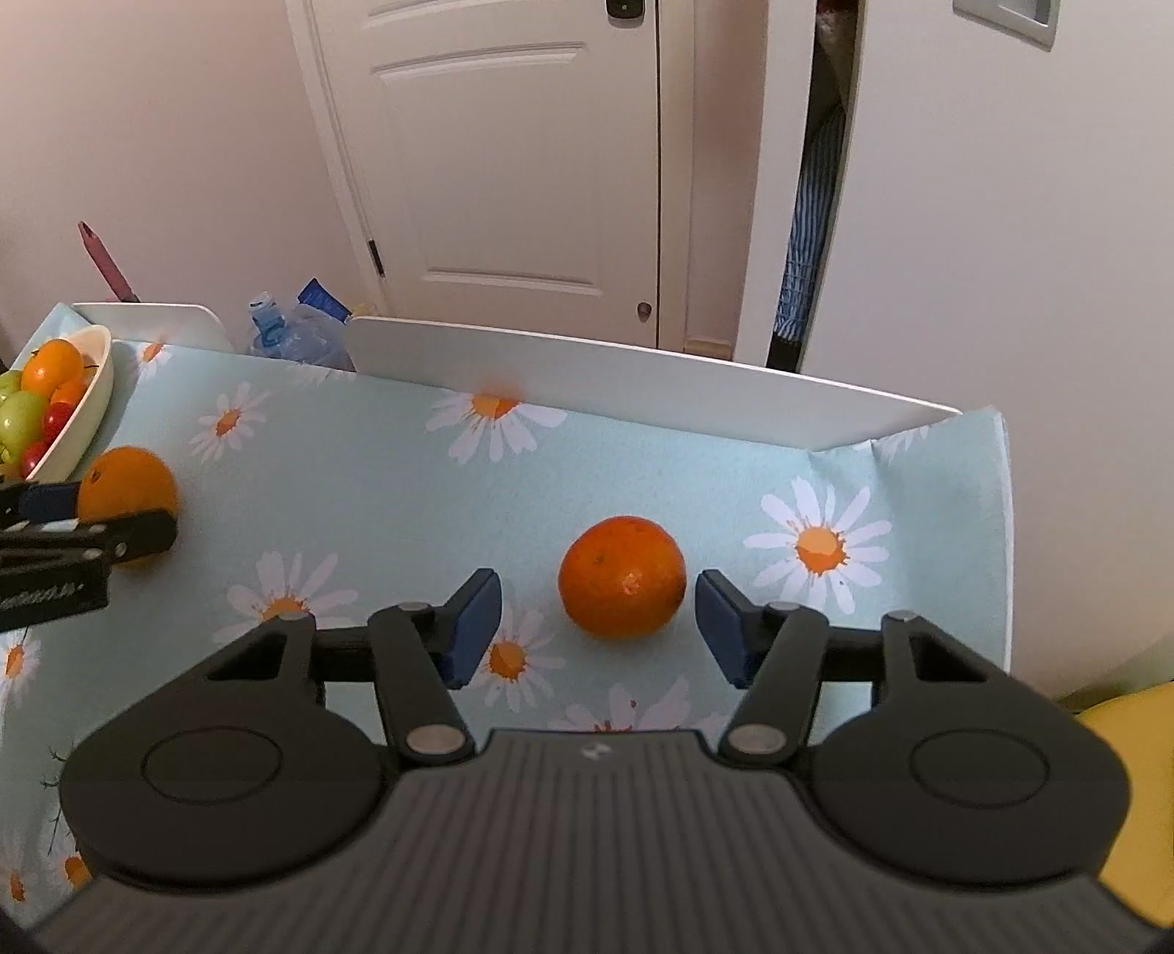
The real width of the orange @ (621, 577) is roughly 0.04 meters.
